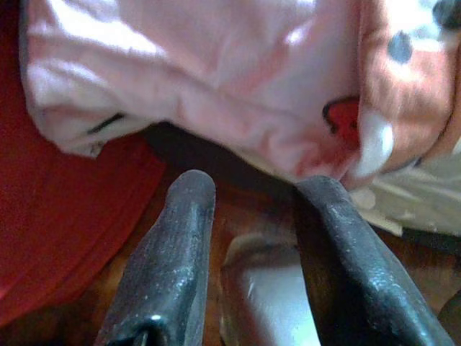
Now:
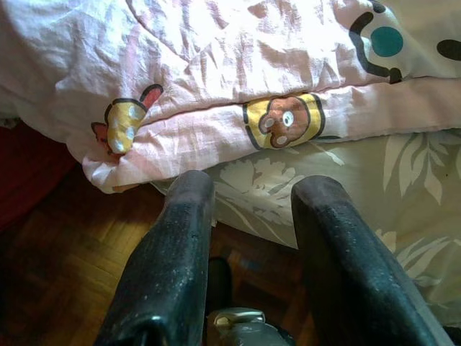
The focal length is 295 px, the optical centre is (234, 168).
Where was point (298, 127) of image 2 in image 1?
out of view
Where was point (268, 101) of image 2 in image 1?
out of view
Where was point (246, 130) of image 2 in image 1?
out of view
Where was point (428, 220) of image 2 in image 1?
out of view
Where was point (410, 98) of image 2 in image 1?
out of view
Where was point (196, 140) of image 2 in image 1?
out of view
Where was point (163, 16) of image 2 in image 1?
out of view
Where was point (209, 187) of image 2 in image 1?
on the gripper
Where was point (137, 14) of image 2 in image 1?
out of view
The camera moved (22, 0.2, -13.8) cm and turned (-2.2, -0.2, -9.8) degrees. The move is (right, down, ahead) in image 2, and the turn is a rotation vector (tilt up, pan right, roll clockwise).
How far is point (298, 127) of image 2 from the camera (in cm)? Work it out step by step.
Match in image 1: out of view, so can't triangulate
Depth by eye ≈ 27.2 cm
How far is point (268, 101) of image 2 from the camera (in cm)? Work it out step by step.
Match in image 1: out of view, so can't triangulate
Depth by eye ≈ 26.7 cm
